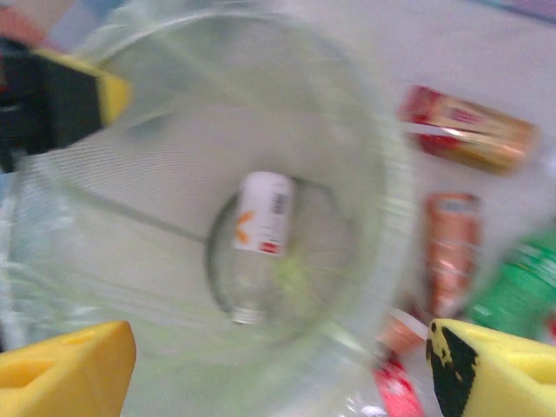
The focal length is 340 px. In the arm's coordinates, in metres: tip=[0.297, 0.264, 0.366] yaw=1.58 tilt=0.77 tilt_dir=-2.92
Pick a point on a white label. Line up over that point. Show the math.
White label: pixel (261, 226)
Spot straight below the gripper: (337, 318)
Gap right in the image ≈ -0.081 m
Gap up in the image ≈ 0.106 m
Image right, in the arm's axes = (cos(yaw), sin(yaw)) = (cos(1.58), sin(1.58)) = (-0.009, 1.000)
Image up, in the arm's axes = (-sin(yaw), cos(yaw)) = (-1.000, -0.009)
Move = gap right × image right + gap up × image up = -0.081 × (-0.009, 1.000) + 0.106 × (-1.000, -0.009) = (-0.105, -0.082) m
Target = tip + move = (0.297, 0.264) + (-0.105, -0.082) = (0.192, 0.182) m
Distance to move = √((-0.105)² + (-0.082)²) = 0.133 m
Lined up before the move (within 0.02 m)? 0.133 ≥ 0.02, so no
